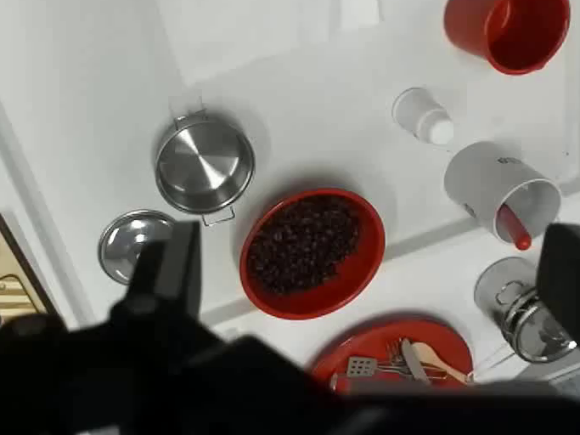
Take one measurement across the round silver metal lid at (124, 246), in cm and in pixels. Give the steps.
True span ≈ 8.3 cm
Opposite edges: (103, 270), (156, 212)
Span in pixels = √((156 - 103)² + (270 - 212)²) = 79 px
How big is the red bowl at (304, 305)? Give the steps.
True span ≈ 16.3 cm
Opposite edges: (258, 307), (365, 199)
Span in pixels = √((365 - 258)² + (307 - 199)²) = 152 px
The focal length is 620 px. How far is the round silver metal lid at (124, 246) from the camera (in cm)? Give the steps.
Depth = focal length · true span / span in pixels = 620 · 8.3 / 79 = 65.1 cm
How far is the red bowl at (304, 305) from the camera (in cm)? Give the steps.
Depth = focal length · true span / span in pixels = 620 · 16.3 / 152 = 66.5 cm
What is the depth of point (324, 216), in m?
0.674
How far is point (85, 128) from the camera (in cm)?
59.7
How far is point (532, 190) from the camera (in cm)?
66.3
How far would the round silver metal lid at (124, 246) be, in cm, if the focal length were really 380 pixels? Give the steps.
Depth = focal length · true span / span in pixels = 380 · 8.3 / 79 = 39.9 cm
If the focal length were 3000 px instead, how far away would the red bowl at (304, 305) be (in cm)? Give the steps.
Depth = focal length · true span / span in pixels = 3000 · 16.3 / 152 = 321.7 cm
